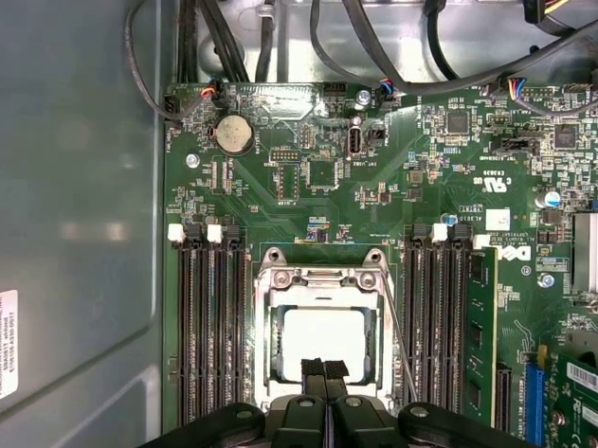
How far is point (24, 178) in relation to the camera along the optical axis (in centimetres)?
11.3

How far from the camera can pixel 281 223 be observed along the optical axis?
0.208 meters

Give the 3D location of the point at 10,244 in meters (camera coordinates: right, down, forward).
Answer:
(-0.084, 0.006, 0.108)

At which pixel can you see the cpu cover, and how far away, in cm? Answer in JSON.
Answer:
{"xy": [324, 281], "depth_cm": 20.1}

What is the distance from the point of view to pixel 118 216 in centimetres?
16.8

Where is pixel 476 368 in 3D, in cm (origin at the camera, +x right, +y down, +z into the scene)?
(9.0, 7.4, 18.7)

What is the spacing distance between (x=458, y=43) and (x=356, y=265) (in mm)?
143

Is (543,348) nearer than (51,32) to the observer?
No

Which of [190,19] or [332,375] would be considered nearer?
[332,375]

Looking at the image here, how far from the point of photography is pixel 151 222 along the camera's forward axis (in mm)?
201

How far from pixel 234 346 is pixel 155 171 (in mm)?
105

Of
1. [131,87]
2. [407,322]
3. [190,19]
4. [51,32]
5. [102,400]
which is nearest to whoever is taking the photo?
[51,32]

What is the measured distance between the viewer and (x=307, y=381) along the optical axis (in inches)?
5.42

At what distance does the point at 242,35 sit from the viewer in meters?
0.227

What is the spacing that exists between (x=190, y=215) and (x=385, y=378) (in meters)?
0.140

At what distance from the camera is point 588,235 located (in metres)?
0.193

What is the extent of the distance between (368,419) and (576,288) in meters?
0.162

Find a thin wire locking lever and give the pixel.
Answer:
(399, 333)

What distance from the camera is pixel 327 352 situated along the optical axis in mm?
198
